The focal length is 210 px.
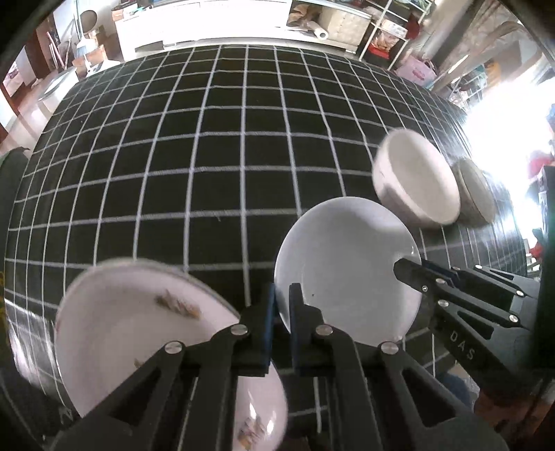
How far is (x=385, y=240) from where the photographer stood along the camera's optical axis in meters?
0.16

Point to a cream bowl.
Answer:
[416, 180]

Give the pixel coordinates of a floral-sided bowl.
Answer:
(475,194)

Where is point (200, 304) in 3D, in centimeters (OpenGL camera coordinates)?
(-5.2, -4.6, -12.5)

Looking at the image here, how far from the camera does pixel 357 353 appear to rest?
64 millimetres

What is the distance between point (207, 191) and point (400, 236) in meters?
0.17

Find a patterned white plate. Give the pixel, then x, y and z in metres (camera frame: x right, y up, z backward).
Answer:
[138, 333], at (-0.116, -0.082, -0.131)

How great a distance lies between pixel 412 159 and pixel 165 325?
0.975 ft

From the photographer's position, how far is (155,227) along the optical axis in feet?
0.56

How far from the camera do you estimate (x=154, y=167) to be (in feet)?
0.61

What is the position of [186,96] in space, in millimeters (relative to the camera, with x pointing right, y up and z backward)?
(-126, 180, -220)

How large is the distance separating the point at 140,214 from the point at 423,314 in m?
0.32

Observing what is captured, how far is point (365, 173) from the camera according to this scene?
9.00 inches

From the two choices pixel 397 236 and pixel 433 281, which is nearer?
pixel 433 281

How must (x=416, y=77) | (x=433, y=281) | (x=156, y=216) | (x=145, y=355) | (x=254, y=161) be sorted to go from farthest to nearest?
(x=416, y=77)
(x=254, y=161)
(x=156, y=216)
(x=145, y=355)
(x=433, y=281)

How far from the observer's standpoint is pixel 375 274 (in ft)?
0.54

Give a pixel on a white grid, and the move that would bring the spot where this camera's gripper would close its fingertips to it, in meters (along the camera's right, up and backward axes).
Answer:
(207, 156), offset (-0.074, 0.113, -0.068)

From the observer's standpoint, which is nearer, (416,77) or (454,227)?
(454,227)

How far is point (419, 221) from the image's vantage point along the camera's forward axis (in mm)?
166

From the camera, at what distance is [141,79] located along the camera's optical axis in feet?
0.73

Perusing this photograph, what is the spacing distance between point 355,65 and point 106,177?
0.48 metres

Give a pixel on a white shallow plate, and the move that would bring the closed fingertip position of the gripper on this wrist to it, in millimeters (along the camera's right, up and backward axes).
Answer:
(347,273), offset (55, 1, -37)
